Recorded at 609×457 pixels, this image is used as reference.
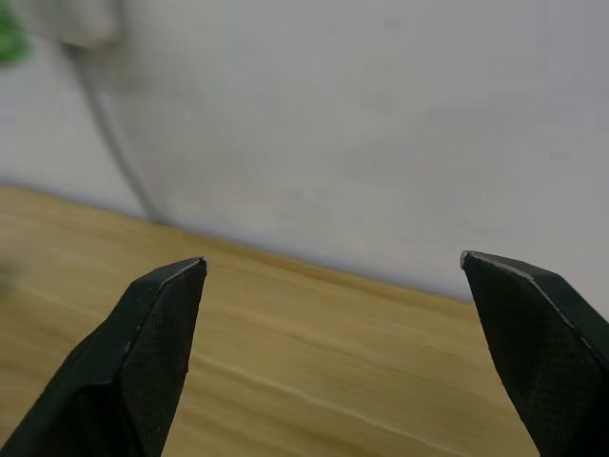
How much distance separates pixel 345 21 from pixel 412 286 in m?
0.20

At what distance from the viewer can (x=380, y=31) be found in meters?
0.18

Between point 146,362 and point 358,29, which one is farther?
point 358,29

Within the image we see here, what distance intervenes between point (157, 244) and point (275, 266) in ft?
0.37

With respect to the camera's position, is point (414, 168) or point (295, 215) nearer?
point (414, 168)

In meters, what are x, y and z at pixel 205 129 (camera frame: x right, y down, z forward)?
(-0.072, -0.070, 0.271)

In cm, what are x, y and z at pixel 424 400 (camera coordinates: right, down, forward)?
(7.3, 10.5, 22.2)

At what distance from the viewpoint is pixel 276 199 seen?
293 millimetres

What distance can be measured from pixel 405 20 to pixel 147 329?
175 mm

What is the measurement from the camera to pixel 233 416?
224mm

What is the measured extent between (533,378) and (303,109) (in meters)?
0.19

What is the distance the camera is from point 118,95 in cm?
27.8

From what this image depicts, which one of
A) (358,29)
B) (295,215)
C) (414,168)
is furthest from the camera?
(295,215)

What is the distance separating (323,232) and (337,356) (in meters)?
0.10

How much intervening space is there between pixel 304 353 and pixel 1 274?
272 millimetres

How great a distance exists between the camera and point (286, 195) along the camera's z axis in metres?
0.29

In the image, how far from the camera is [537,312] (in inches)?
2.80

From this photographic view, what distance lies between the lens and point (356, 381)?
0.24 meters

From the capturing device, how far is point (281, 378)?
24.0 cm

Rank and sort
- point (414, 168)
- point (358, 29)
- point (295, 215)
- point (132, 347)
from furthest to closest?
1. point (295, 215)
2. point (414, 168)
3. point (358, 29)
4. point (132, 347)

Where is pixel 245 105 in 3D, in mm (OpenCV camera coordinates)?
(-38, -79, 242)

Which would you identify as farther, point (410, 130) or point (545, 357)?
point (410, 130)

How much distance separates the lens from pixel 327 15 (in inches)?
7.30
